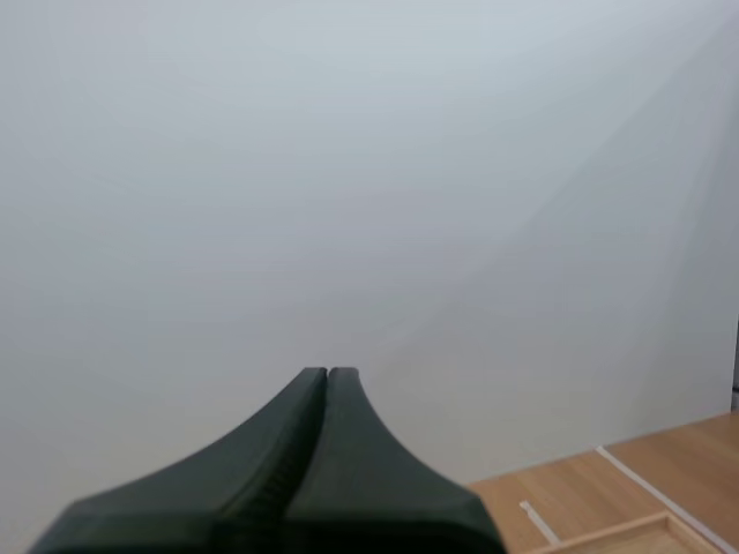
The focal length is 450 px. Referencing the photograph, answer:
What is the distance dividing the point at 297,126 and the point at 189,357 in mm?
272

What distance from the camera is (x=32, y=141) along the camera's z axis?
40.5 cm

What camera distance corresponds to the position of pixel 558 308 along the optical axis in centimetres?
59.4

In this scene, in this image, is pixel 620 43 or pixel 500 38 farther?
pixel 620 43

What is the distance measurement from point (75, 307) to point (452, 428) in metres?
0.46

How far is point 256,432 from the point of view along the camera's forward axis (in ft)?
0.27

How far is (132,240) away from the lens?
445mm

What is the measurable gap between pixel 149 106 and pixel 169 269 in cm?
15.9

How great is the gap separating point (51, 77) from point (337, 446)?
1.572ft

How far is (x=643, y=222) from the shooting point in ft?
1.97

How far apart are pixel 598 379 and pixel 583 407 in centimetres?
4.7

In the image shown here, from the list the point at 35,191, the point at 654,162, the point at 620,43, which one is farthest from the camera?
the point at 654,162

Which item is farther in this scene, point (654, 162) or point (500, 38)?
point (654, 162)

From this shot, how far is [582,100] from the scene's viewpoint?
1.776 feet

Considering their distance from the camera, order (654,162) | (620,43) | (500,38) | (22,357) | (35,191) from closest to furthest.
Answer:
(35,191) → (22,357) → (500,38) → (620,43) → (654,162)

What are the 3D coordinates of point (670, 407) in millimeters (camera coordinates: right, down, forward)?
(450, 204, 684)

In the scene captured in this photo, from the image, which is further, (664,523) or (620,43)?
(620,43)

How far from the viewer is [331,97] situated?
18.27 inches

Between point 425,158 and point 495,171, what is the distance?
90 mm

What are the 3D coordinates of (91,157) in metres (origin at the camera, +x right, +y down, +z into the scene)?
(-0.270, -0.112, 0.419)

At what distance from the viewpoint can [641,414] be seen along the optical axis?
2.205 feet

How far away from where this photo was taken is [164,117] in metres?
0.43

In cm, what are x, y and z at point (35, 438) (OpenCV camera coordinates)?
(-35.8, 17.0, 46.4)
